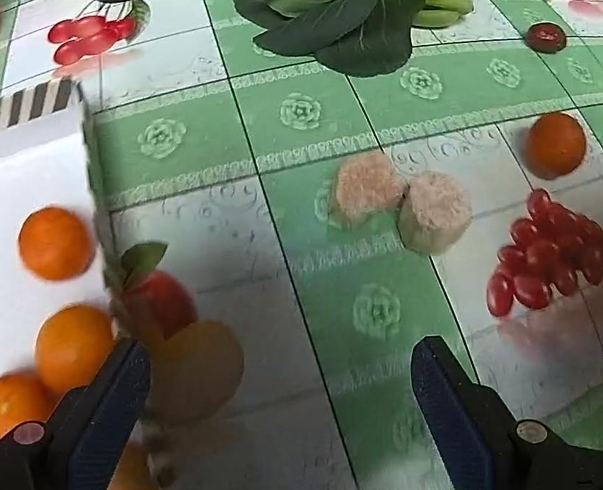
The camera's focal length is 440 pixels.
Q1. Report the depth value at the glossy tablecloth located at (373, 101).
A1. 8.2 inches.

Q2. closer to camera: the spot at pixel (553, 79) or the spot at pixel (174, 277)?
A2. The spot at pixel (174, 277).

Q3. Which is the more faraway one, the spot at pixel (57, 383) or the spot at pixel (591, 271)?
A3. The spot at pixel (591, 271).

Q4. Does the spot at pixel (304, 31) lie farther from the camera than the spot at pixel (393, 409)?
A4. Yes.

Q5. At what distance from the camera does the spot at pixel (173, 189) appear?
A5. 7.3 inches.

Q6. Estimate the real-world distance between the glossy tablecloth located at (373, 101) and the spot at pixel (591, 271).
A6. 5.4 inches.

